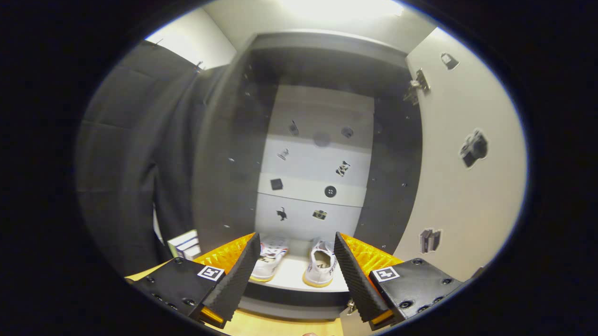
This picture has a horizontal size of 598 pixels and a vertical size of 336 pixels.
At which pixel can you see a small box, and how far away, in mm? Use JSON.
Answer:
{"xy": [185, 245], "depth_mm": 333}

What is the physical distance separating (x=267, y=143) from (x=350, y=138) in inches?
10.57

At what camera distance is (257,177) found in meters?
0.468

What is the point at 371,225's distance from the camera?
1.191 feet

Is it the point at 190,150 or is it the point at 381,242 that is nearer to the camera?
the point at 381,242

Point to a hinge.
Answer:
[418,85]

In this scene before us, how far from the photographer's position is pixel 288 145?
1.599 ft

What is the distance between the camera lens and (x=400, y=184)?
0.272 meters

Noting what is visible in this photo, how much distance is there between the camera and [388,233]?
0.872 feet

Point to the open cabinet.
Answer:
(322,68)

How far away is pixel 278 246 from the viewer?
363 mm

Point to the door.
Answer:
[464, 177]

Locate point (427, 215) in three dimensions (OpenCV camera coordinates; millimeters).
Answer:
(196, 81, 165)

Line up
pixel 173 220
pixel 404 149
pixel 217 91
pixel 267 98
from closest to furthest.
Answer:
pixel 217 91 < pixel 404 149 < pixel 267 98 < pixel 173 220

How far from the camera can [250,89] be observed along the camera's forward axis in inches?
11.05

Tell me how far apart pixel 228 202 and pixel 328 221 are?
323 mm

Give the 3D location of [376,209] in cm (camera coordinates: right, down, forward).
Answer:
(20.3, 12.3, 35.6)

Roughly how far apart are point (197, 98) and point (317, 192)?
74.7 cm

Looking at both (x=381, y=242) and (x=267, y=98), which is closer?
(x=381, y=242)

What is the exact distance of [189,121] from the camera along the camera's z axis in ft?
1.857

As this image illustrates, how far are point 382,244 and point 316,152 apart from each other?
35.4 centimetres
